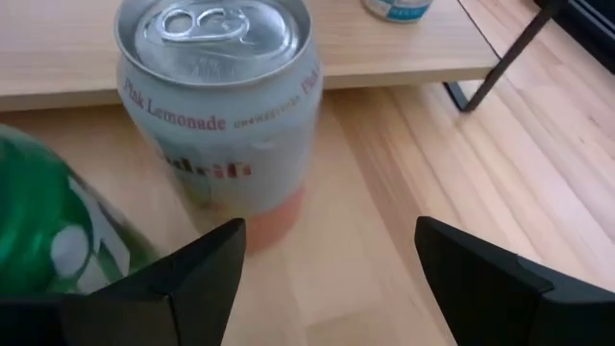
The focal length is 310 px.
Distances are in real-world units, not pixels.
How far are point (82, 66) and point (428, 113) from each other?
0.764 feet

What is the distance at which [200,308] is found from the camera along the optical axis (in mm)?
70

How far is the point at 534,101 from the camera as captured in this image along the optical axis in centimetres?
26.0

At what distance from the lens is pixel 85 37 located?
0.190 meters

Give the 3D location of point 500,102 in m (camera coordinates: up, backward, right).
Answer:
(0.060, -0.256, 0.162)

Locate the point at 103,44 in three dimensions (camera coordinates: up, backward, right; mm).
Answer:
(79, -188, -123)

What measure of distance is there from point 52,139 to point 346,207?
7.60 inches

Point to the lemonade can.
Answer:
(220,106)

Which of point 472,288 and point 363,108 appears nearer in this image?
point 472,288

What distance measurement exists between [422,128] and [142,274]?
21.5 cm

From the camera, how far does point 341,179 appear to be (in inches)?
8.01

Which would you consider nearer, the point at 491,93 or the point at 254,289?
the point at 254,289

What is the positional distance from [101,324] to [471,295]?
0.256ft

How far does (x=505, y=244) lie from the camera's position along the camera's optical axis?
0.191 m

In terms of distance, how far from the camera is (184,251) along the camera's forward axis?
77mm

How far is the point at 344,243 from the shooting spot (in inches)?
7.13

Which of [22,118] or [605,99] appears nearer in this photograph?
[22,118]

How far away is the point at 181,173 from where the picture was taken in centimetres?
10.9
